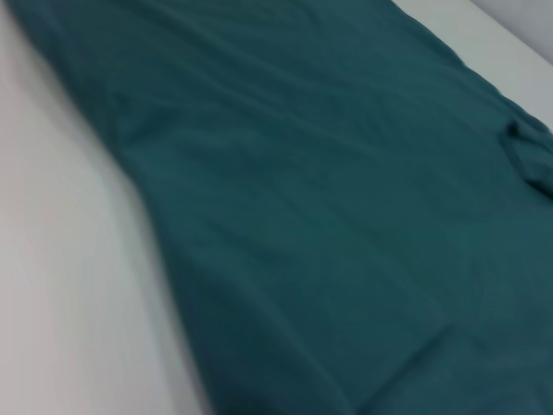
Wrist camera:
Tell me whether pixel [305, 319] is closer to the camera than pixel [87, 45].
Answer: Yes.
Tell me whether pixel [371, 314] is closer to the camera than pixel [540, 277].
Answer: Yes.
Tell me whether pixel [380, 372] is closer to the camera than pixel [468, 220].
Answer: Yes.
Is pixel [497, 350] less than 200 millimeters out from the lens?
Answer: No.
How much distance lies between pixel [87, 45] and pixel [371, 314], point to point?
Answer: 237 millimeters.
